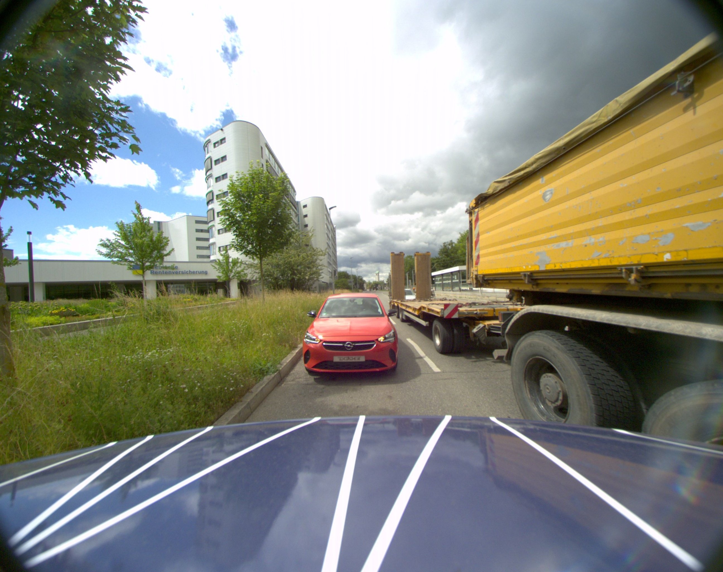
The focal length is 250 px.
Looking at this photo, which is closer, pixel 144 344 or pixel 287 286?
pixel 144 344

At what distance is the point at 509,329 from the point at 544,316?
0.38 meters

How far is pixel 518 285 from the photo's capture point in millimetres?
2632

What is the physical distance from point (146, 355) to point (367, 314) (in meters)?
4.51

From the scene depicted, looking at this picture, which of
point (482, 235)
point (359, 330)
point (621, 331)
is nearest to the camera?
point (621, 331)

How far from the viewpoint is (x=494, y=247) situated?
9.63 ft

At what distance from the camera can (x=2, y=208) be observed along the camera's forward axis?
125 inches

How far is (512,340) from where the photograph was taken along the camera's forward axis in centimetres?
273

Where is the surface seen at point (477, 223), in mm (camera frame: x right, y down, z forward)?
(1645, -933, 3655)

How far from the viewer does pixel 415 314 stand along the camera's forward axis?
7.80 m

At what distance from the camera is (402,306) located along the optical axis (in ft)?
33.5

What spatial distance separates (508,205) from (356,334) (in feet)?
9.58

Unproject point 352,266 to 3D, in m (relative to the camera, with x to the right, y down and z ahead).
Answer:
(-2.28, -4.85, 56.51)

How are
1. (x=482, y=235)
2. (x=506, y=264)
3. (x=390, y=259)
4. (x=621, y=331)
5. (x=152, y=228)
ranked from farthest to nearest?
(x=152, y=228) → (x=390, y=259) → (x=482, y=235) → (x=506, y=264) → (x=621, y=331)

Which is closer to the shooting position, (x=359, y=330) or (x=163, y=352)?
(x=359, y=330)

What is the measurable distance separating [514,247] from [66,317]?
696 inches

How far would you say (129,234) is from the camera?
50.3ft

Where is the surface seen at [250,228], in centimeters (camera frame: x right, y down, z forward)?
(-471, -253, 1060)

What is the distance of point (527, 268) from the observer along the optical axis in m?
2.36

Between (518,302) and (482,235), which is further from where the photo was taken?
(482,235)

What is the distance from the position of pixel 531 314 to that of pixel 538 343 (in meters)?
0.32

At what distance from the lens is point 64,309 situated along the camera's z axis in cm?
1232

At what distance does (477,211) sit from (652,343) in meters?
2.16
